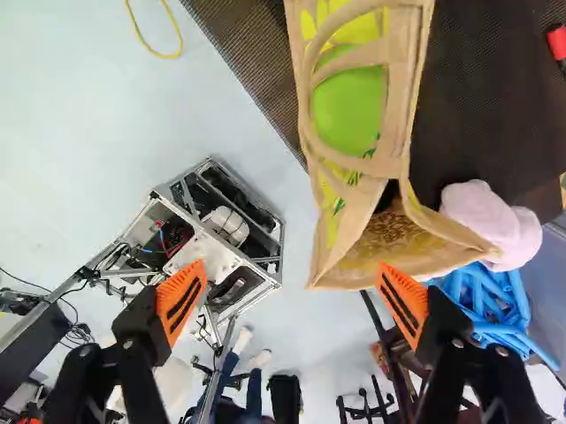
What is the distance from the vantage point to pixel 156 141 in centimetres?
109.7

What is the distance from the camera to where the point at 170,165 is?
115.9 cm

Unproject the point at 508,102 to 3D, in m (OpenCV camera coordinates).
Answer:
(0.455, -0.246, 0.423)

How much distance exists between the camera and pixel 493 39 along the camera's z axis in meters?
0.373

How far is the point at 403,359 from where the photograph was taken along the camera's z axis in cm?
115.8

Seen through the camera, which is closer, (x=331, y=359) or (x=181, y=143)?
(x=181, y=143)

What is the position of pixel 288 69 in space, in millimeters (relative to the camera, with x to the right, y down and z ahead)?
(-4, -295, 408)

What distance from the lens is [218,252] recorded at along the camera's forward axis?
2.323 feet

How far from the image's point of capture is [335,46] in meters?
0.296

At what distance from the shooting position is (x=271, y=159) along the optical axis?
44.59 inches

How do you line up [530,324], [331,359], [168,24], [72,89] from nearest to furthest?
[168,24], [72,89], [530,324], [331,359]

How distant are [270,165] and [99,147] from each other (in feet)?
3.019

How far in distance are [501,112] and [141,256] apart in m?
1.154

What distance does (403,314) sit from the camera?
135mm

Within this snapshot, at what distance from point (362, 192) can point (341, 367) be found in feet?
8.073

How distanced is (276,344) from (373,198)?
2.103 metres

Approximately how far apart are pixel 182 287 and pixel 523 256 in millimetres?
573

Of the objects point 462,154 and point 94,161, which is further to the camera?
point 94,161

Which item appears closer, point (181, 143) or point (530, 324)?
point (181, 143)

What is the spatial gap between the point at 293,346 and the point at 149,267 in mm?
1626

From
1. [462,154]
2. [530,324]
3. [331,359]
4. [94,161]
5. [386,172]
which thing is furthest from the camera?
[331,359]

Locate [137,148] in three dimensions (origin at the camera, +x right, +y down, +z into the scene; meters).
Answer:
(-0.821, -0.383, 1.117)

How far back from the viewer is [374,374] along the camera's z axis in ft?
7.212
